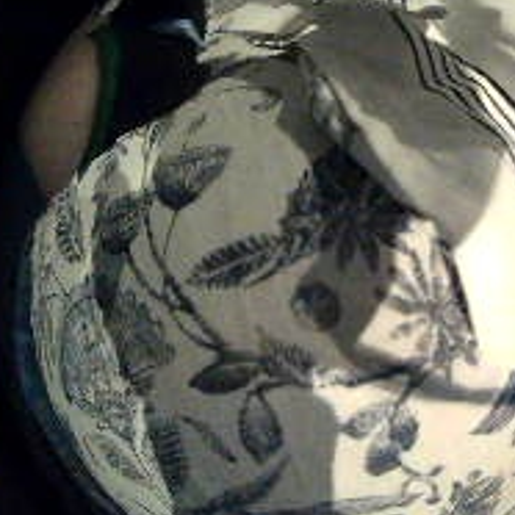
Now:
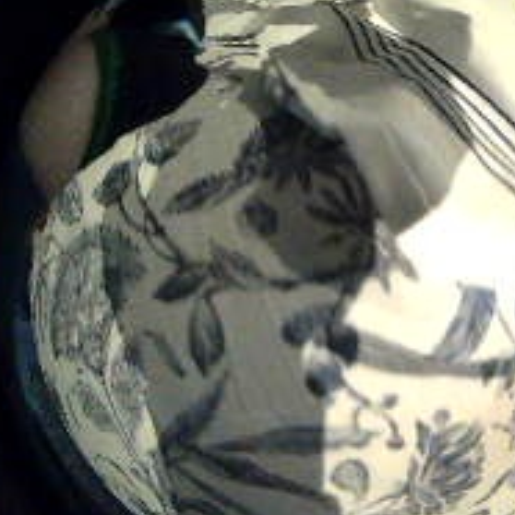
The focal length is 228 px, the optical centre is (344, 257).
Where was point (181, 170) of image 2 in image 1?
[208, 222]
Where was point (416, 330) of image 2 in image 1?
[469, 411]
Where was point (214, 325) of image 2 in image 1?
[269, 419]
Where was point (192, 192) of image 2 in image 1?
[226, 258]
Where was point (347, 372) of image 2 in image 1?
[404, 454]
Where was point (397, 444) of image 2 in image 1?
[434, 500]
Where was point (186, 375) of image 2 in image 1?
[238, 460]
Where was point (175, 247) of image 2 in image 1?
[212, 331]
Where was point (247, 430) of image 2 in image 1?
[303, 502]
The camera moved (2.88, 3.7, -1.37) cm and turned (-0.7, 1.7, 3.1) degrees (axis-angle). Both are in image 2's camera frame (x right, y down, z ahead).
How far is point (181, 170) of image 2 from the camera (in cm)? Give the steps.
Match in image 1: (208, 222)
Lens distortion: too large to triangulate
Depth ≈ 10.1 cm
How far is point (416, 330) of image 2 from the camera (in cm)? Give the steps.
Match in image 1: (469, 411)
Lens distortion: too large to triangulate
Depth ≈ 9.9 cm
